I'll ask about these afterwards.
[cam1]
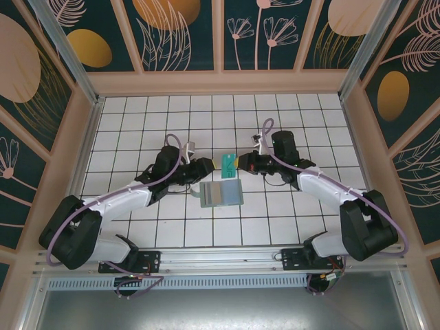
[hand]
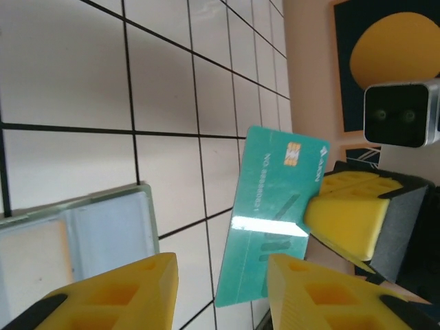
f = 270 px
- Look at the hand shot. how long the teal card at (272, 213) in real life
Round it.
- Around 8 centimeters, longest side.
